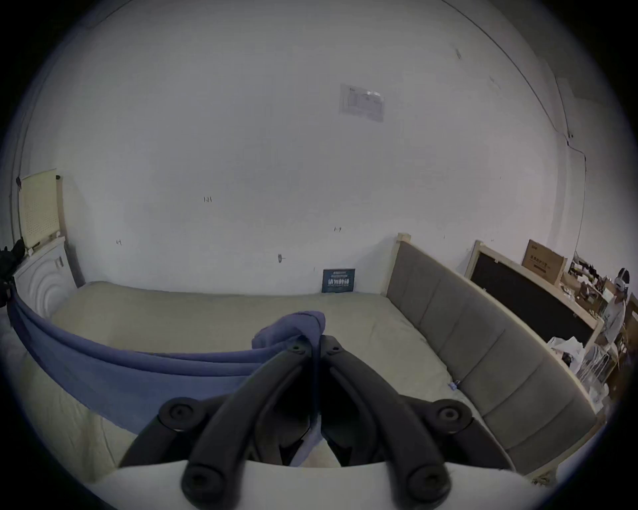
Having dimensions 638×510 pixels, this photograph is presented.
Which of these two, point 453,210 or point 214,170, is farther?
point 453,210

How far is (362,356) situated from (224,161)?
0.93 meters

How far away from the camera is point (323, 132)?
2.325ft

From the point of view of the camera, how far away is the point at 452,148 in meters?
0.82

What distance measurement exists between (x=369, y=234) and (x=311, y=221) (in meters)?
0.30

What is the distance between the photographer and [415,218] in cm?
95.7

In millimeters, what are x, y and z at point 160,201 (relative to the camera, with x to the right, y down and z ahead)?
(-744, -252, 658)

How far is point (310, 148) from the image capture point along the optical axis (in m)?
0.73

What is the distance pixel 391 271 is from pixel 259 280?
0.68m

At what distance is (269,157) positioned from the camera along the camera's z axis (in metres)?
0.71

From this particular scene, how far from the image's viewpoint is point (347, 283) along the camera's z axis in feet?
3.31

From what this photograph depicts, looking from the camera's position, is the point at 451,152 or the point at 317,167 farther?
the point at 451,152

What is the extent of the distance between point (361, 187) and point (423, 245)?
1.770ft

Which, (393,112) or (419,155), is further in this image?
(419,155)

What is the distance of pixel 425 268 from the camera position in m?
0.69

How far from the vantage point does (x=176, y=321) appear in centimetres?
60.8

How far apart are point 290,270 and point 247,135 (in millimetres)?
658

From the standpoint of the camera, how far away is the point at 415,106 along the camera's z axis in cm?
70.4

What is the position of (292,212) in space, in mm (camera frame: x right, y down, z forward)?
(-120, -189, 823)

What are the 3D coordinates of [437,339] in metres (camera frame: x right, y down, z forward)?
(0.432, 0.307, 0.557)

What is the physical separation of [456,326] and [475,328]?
7.7 centimetres
